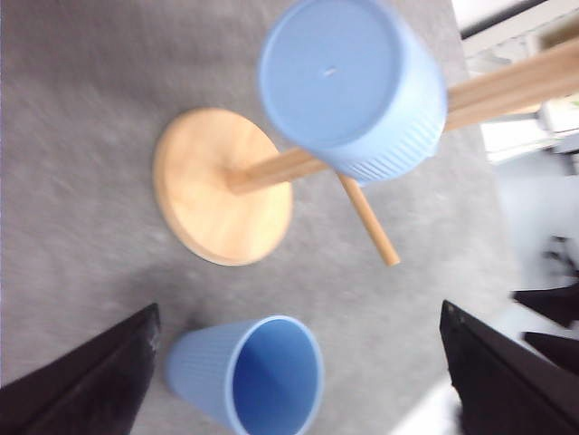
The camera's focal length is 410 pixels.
The surface at <209, 268> sits thirty-eight centimetres from the camera.
The estimated depth of the surface at <545, 100> from the camera is twenty-one centimetres.
The depth of the surface at <495, 236> is eighty-six centimetres.
The distance from the camera to the surface at <32, 415> is seven centimetres.
Along the camera's viewing axis, the surface at <207, 275> is thirty-eight centimetres out.
Going straight from the surface at <209, 268> to the surface at <394, 140> covers twenty-six centimetres.
Checking the surface at <394, 140> against the surface at <309, 413>, the farther from the camera turns out to be the surface at <309, 413>.
